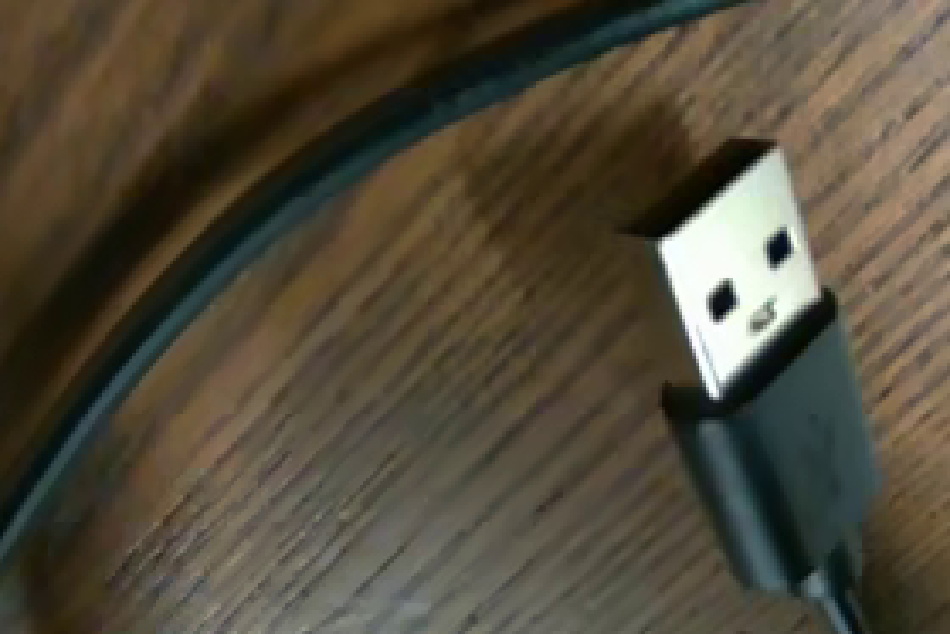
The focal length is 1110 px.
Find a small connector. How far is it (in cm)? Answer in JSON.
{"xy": [768, 425], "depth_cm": 7.5}
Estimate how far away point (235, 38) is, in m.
0.069
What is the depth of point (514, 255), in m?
0.077
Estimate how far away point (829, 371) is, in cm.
7.8
